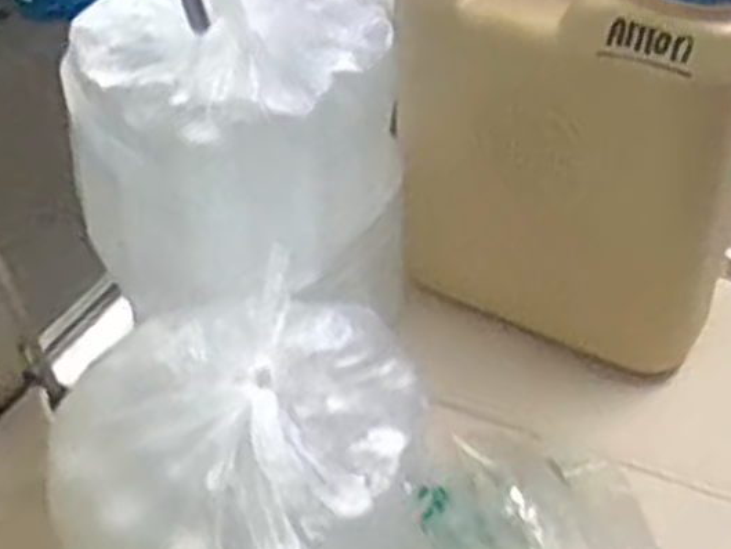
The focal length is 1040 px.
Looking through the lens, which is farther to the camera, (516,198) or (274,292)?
(516,198)

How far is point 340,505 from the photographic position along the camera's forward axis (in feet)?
2.307

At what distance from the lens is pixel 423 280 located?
41.76 inches

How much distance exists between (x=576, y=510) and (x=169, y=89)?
0.442 meters

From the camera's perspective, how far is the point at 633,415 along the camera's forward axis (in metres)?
1.237

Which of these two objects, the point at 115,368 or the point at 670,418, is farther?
the point at 670,418

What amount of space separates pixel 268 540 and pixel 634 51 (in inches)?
17.71

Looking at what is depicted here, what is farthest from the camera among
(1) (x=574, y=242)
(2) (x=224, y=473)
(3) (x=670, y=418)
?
(3) (x=670, y=418)

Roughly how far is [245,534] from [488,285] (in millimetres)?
408

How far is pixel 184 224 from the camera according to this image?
783mm

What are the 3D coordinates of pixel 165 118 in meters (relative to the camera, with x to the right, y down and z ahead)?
(-0.137, -0.110, 0.753)

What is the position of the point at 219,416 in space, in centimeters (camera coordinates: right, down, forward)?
(-9.1, 9.0, 70.0)

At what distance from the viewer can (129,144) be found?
0.790 meters

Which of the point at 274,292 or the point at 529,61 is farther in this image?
the point at 529,61

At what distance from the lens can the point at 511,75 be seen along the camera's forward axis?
2.812ft

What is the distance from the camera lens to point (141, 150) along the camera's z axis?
78.2cm

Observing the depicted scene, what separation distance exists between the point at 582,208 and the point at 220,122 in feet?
1.064

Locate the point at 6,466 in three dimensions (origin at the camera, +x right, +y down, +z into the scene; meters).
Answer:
(-0.315, 0.169, 1.006)

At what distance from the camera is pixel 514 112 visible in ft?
2.869

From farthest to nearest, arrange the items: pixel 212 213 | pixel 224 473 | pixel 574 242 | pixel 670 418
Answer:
pixel 670 418, pixel 574 242, pixel 212 213, pixel 224 473

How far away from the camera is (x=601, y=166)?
33.90 inches

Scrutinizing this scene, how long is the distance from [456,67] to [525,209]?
0.467 ft

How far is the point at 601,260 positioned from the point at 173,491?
41.8 centimetres
